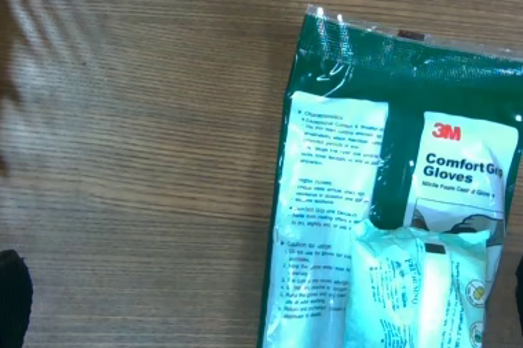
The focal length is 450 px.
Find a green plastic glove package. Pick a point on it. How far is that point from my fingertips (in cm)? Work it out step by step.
Where the fingertips would meet: at (281, 274), depth ≈ 9.5 cm
Green plastic glove package: at (408, 102), depth ≈ 23.5 cm
Forward = object depth - fingertip depth = 23.5 - 9.5 = 14.0 cm
Right of the fingertips ≈ 6.5 cm
Down from the fingertips ≈ -4.1 cm
Distance = √(forward² + right² + down²) = √(14.0² + 6.5² + (-4.1)²) = 16.0 cm
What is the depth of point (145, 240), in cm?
23.5
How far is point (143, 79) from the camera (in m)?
0.239
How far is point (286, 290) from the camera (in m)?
0.223
